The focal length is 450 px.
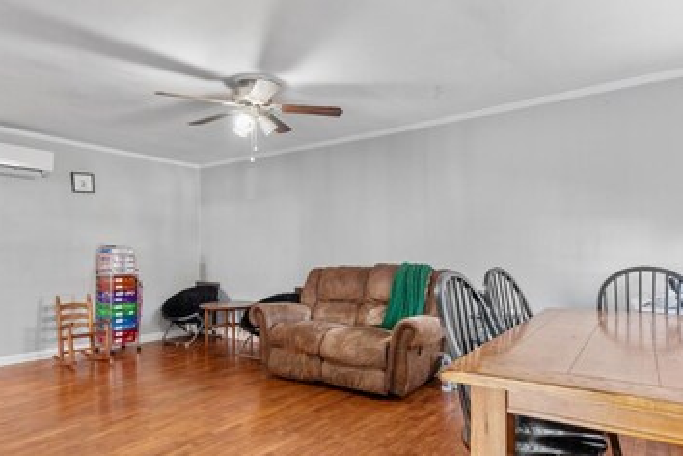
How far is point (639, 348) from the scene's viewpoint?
146 centimetres

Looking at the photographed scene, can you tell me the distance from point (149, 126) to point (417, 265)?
3.04 m

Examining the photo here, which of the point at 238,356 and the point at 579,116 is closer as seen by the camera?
the point at 579,116

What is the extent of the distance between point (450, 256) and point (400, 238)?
60 cm

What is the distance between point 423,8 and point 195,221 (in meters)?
4.90

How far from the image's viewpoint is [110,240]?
18.3ft

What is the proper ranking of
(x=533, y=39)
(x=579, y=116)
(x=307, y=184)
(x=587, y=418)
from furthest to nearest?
(x=307, y=184) > (x=579, y=116) > (x=533, y=39) > (x=587, y=418)

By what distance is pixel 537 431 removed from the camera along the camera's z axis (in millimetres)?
1499

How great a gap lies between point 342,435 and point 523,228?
240cm

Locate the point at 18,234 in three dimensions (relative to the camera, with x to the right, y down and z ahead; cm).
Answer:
(-334, 11, 483)

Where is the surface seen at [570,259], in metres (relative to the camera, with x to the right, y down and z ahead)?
(1.90, 0.28, 3.65)

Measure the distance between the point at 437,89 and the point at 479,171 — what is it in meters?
0.92

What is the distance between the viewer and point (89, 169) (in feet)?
17.9

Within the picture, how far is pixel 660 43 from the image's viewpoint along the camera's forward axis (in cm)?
290

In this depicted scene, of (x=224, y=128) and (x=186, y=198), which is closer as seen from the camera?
(x=224, y=128)

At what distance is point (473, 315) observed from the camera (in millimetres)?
1942

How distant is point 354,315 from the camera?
13.8 ft

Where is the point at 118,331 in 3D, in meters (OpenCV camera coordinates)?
(-2.52, 1.21, 5.13)

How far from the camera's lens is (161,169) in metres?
6.20

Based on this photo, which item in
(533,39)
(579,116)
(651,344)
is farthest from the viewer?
(579,116)

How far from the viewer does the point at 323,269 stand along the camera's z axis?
470 centimetres

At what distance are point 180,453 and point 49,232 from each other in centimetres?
369

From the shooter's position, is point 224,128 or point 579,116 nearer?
point 579,116
